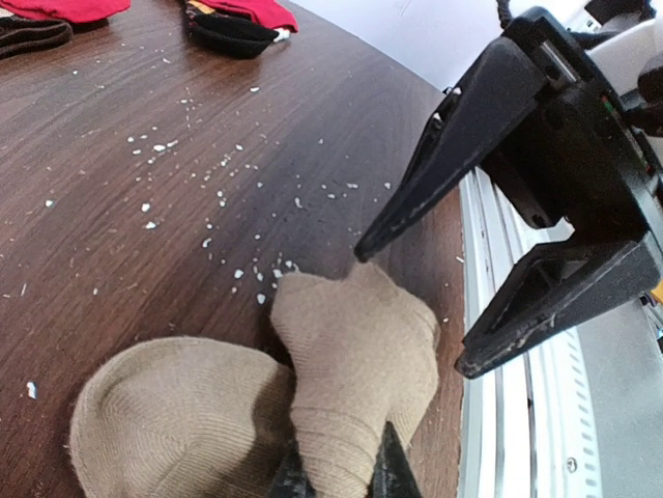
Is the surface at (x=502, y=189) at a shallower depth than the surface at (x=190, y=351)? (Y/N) N
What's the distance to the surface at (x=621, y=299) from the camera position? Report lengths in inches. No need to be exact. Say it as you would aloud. three inches
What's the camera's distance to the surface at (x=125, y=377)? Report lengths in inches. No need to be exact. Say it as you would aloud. three inches
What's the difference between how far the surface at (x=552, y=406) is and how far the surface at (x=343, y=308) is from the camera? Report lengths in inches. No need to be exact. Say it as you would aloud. three inches
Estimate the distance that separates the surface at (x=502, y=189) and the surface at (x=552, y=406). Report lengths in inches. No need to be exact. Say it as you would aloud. six inches
